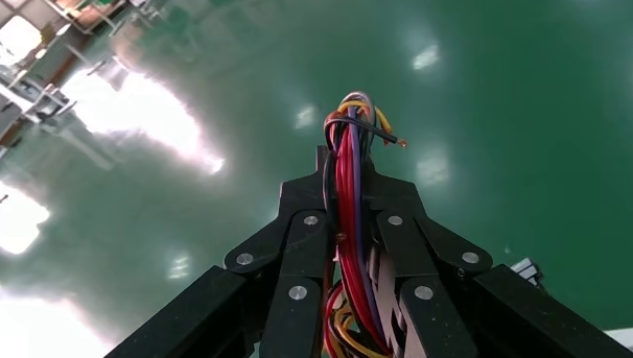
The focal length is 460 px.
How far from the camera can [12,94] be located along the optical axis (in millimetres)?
4936

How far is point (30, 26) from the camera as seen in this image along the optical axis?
5698 mm

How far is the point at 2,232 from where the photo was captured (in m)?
3.421

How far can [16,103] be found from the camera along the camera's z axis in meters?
5.060

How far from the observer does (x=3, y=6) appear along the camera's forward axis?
5.495 metres

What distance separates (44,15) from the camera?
586.9 centimetres
